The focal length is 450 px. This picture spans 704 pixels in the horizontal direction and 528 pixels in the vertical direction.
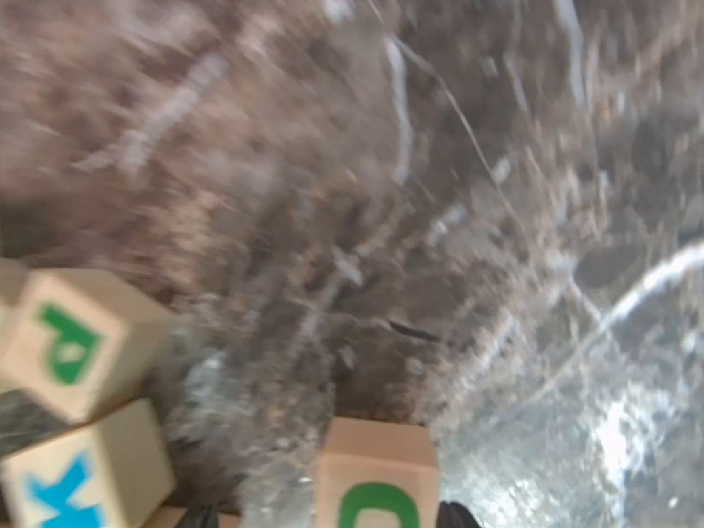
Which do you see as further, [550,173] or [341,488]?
[550,173]

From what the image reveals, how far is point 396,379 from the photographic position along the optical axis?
0.143 metres

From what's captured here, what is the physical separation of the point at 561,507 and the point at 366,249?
0.300 ft

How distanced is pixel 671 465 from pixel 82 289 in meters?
0.173

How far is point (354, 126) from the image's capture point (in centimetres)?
14.4

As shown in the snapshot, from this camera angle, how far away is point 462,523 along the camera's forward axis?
85 mm

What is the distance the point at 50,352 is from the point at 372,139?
11.0cm

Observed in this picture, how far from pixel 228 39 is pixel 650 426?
17.0cm

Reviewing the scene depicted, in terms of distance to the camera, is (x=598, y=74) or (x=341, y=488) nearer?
(x=341, y=488)

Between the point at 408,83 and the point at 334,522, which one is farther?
the point at 408,83

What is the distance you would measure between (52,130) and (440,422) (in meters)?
0.159

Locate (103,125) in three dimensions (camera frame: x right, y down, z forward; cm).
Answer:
(-8.6, -4.4, 15.0)

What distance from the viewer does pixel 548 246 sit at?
0.460ft

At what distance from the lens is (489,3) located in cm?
14.1

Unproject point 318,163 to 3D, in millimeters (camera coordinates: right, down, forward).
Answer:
(-11, -30, 145)

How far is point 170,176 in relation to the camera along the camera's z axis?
0.148 meters

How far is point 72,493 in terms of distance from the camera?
0.391 feet

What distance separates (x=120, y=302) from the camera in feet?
0.416

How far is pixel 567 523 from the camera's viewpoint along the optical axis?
0.458 feet

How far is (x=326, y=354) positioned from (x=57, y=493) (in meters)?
0.082

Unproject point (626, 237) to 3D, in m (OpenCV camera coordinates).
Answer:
(0.080, -0.007, 0.139)
